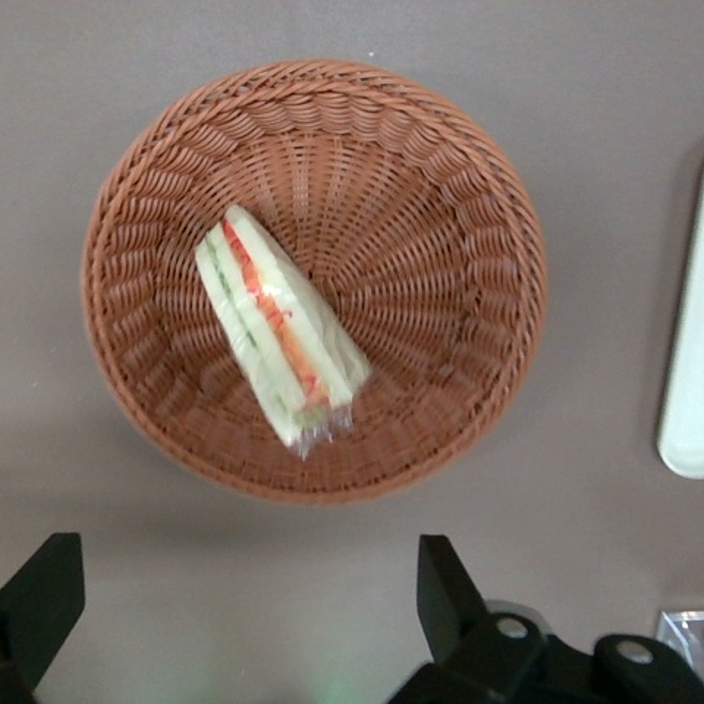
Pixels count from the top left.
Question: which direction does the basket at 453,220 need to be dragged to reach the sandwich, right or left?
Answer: Left

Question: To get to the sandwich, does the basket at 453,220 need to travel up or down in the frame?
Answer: Down

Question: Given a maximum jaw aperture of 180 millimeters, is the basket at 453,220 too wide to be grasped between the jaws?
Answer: Yes

